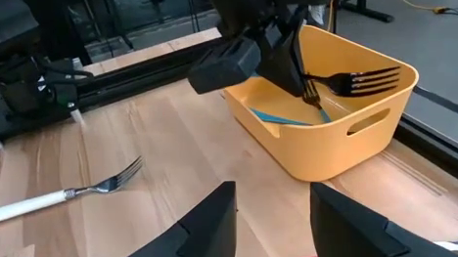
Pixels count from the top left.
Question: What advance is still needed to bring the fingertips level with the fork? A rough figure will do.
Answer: 25 centimeters

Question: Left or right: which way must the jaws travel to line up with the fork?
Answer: right

